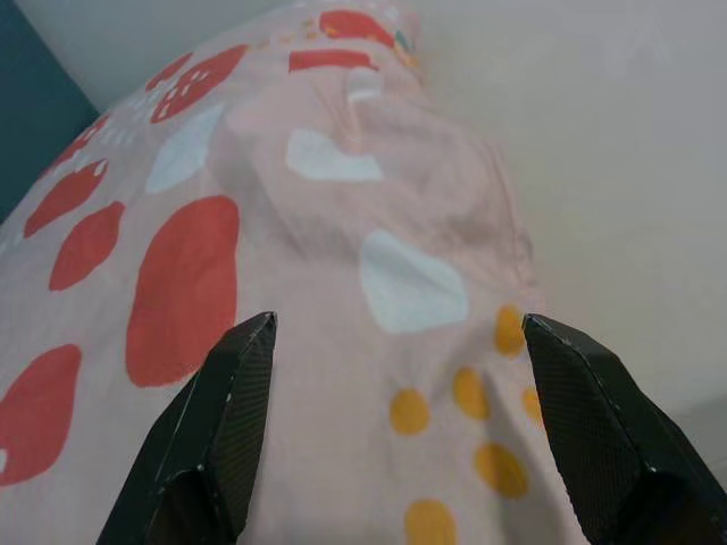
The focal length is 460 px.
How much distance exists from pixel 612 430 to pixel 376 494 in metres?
0.067

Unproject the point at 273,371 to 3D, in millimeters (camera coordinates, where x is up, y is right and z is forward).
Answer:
(-32, -28, 143)

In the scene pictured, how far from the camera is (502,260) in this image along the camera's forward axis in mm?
201

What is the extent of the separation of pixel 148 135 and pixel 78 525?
0.224 m

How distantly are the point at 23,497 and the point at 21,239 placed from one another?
0.148 metres

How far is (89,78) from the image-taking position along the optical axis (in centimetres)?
87.7

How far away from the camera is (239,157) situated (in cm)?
21.3

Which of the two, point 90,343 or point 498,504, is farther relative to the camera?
point 90,343

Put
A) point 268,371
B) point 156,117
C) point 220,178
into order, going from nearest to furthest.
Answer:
point 268,371 < point 220,178 < point 156,117

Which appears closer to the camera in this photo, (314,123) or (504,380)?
(504,380)

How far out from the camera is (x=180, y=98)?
0.311 meters

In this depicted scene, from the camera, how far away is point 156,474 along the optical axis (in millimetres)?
67

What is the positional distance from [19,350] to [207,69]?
0.231 m

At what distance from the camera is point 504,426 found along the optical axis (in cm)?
13.8

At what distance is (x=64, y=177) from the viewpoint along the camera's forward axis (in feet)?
0.958

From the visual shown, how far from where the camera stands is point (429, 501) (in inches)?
4.79

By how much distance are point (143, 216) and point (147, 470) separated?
0.172 metres

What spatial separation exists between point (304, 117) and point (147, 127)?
5.26 inches

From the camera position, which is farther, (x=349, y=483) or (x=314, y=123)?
(x=314, y=123)

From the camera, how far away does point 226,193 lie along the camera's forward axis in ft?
0.654

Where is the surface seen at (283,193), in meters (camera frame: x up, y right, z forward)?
(0.031, -0.034, 0.194)

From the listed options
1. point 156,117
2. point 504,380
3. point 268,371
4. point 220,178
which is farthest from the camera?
point 156,117

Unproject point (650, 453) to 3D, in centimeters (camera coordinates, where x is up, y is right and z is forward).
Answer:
(-2.7, 4.2, 6.8)
